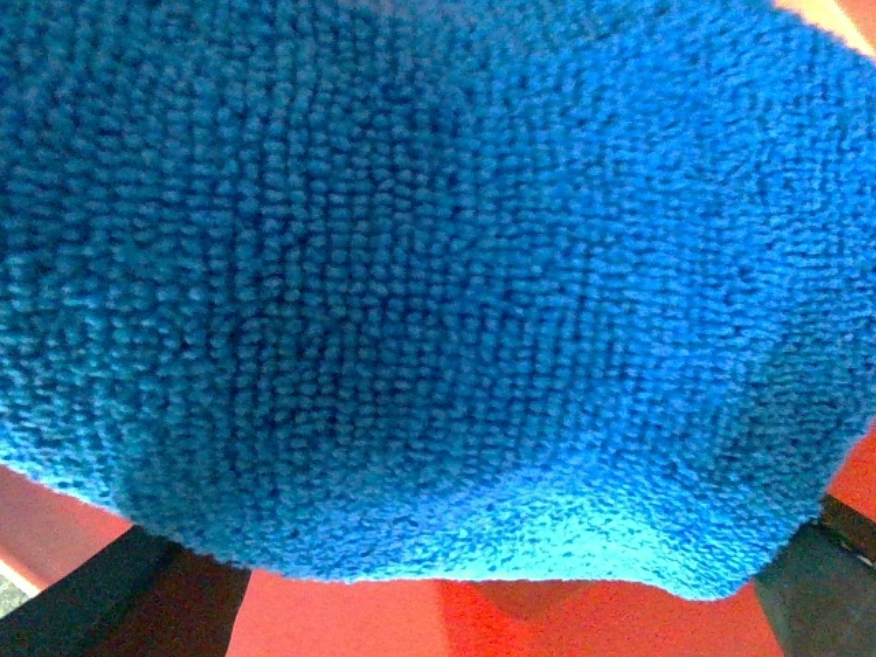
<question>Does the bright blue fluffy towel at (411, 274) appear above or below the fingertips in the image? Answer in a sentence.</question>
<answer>The bright blue fluffy towel at (411, 274) appears above the fingertips in the image.</answer>
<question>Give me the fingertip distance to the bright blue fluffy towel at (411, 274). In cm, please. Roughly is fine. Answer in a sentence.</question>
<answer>The bright blue fluffy towel at (411, 274) is 5 centimeters away.</answer>
